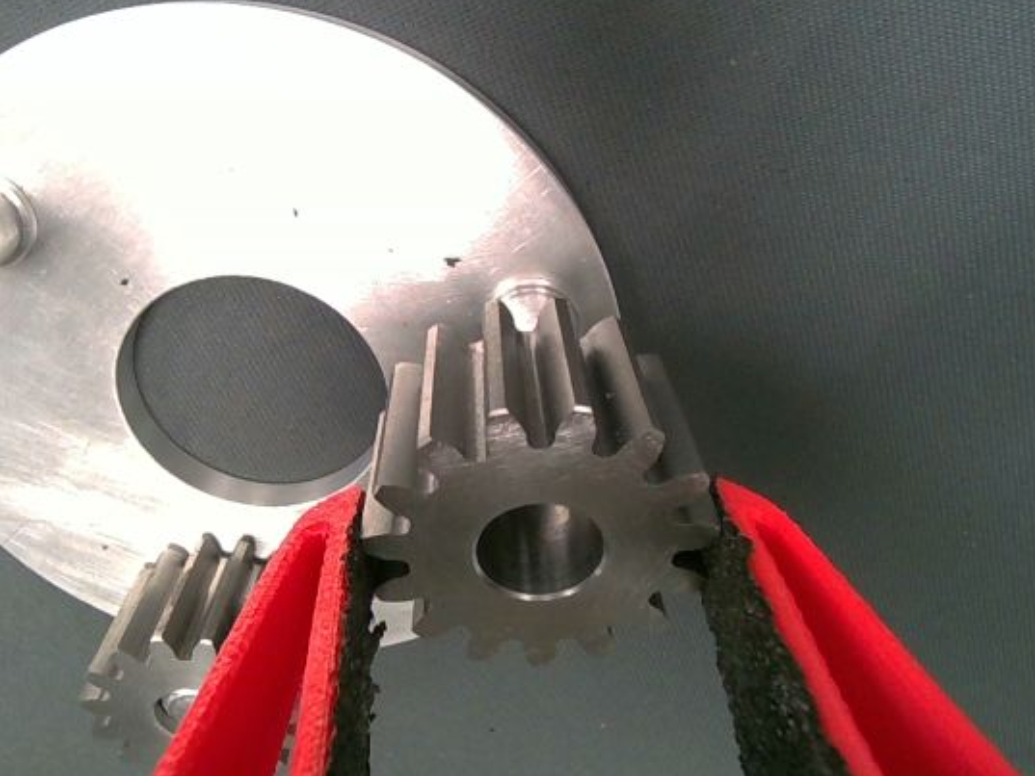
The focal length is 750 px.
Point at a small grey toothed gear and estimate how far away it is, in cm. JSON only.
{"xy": [571, 551], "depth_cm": 9.1}
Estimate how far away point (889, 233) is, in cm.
12.7
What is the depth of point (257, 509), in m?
0.148
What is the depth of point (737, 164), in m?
0.121
